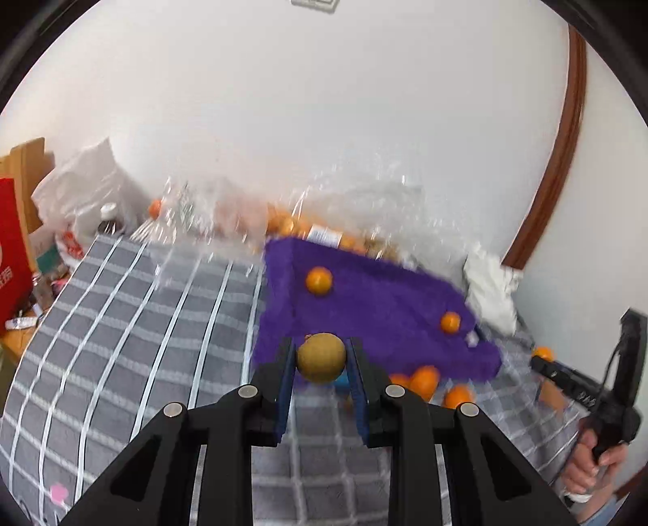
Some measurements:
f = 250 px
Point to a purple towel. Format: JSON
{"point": [376, 319]}
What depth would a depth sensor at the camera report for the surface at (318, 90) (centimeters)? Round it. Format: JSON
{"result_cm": 37}
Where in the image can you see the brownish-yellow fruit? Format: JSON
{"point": [321, 357]}
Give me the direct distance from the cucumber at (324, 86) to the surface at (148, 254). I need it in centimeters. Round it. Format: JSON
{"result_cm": null}
